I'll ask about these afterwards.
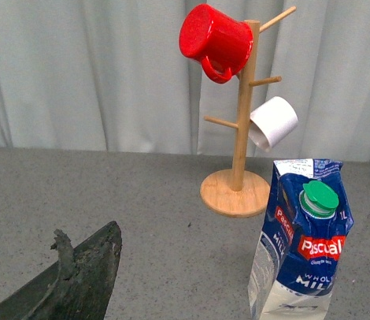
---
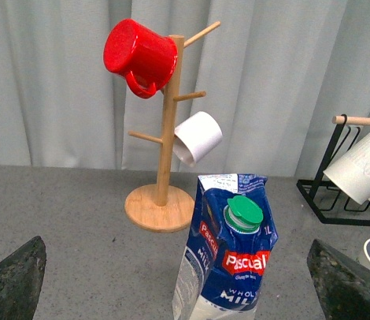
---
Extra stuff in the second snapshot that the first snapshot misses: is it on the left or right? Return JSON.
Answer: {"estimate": "right"}
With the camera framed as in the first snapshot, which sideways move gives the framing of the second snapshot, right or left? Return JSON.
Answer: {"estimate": "right"}
